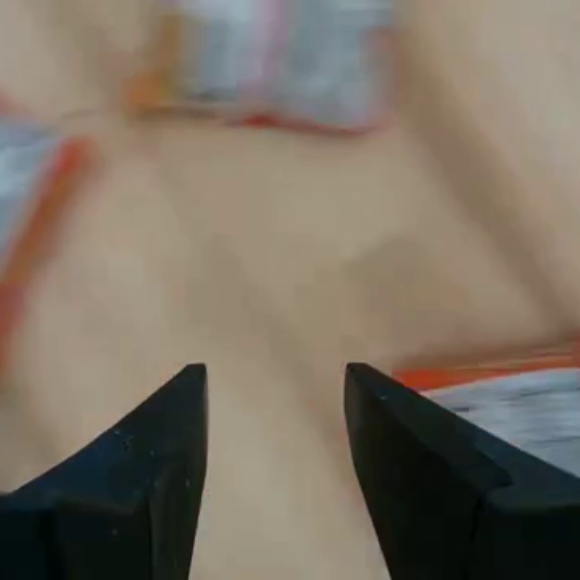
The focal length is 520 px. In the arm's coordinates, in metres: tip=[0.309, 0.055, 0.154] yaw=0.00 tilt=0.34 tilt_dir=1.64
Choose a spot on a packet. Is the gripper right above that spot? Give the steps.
Packet: at (260, 62)
Where the gripper would land: (262, 322)
Error right in the picture ≈ -0.002 m
Error up in the picture ≈ 0.121 m
Picture right, in the arm's axes = (cos(yaw), sin(yaw)) = (cos(0.00), sin(0.00)) = (1.000, 0.000)
Picture up, in the arm's axes = (-sin(yaw), cos(yaw)) = (0.000, 1.000)
Move = error right × picture right + error up × picture up = -0.002 × (1.000, 0.000) + 0.121 × (0.000, 1.000) = (-0.002, 0.121) m
Target = tip + move = (0.309, 0.055) + (-0.002, 0.121) = (0.307, 0.176) m
Distance to move = √((-0.002)² + 0.121²) = 0.121 m
Lined up (within 0.02 m)? 0.121 ≥ 0.02, so no
